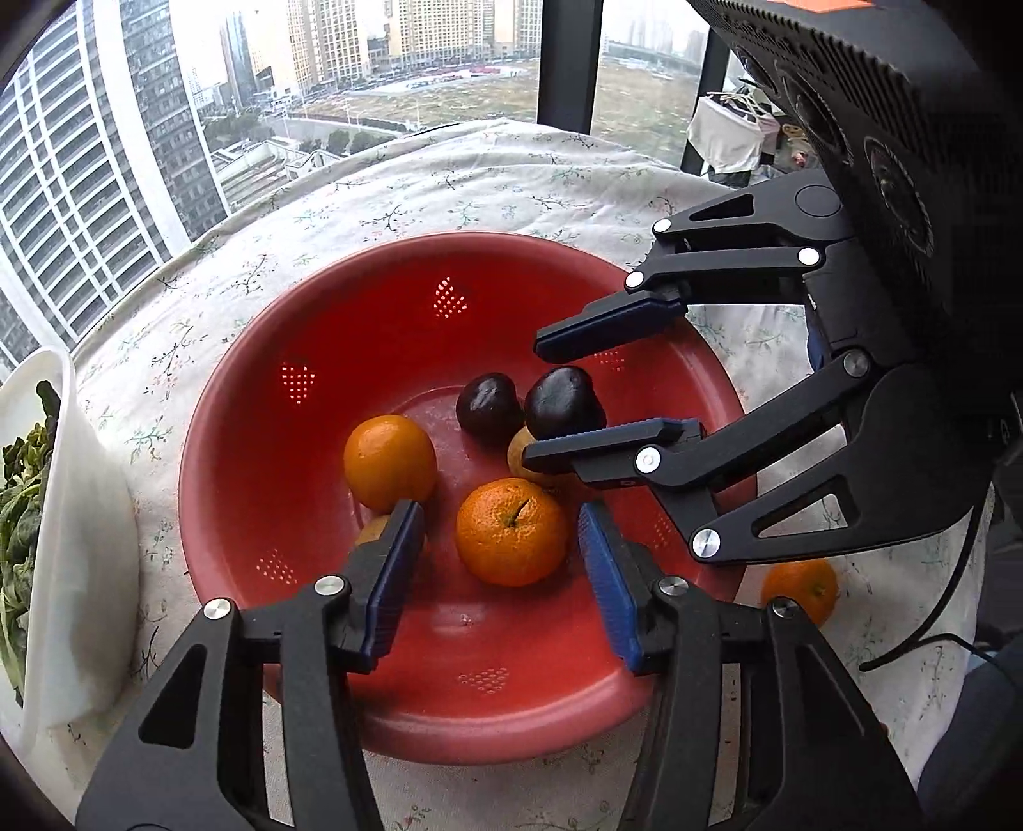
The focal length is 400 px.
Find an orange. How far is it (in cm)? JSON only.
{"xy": [509, 529], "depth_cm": 12.7}
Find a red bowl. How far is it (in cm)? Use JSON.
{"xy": [488, 673], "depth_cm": 10.4}
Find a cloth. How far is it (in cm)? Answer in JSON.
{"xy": [580, 192], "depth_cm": 31.6}
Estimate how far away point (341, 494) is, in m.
0.160
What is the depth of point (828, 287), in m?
0.074
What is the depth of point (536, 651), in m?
0.113
